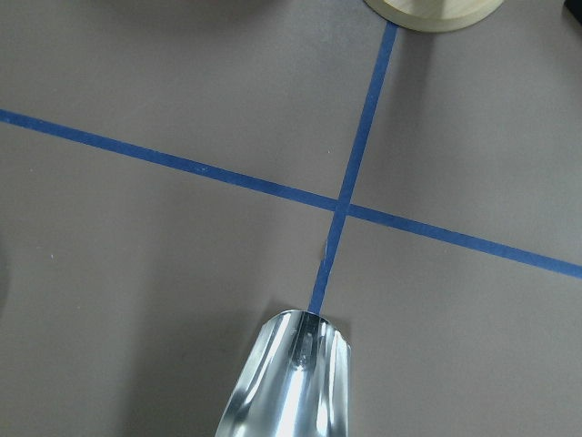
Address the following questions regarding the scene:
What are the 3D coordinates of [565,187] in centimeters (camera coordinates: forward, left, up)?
(34.3, -22.3, 2.5)

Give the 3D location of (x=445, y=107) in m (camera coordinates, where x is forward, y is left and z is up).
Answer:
(0.346, -0.126, 0.090)

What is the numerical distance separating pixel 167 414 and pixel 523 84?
15.68 inches

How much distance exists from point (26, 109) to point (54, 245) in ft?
0.380

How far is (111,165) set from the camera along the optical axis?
349 millimetres

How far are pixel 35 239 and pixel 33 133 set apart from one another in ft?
0.292

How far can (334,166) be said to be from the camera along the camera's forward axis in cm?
34.6

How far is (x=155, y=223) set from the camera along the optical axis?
1.139ft

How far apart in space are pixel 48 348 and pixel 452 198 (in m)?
0.354

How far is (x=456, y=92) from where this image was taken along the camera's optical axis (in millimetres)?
346

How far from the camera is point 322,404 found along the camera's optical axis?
31.7 centimetres

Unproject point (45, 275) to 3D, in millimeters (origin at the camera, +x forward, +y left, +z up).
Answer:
(347, 204, -48)

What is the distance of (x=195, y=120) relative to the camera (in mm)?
349

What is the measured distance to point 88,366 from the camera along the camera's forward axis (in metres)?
0.345

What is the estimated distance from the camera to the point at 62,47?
1.154ft

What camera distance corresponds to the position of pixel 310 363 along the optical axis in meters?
0.323

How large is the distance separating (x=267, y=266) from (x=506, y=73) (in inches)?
9.97

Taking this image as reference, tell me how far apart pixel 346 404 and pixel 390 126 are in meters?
0.224
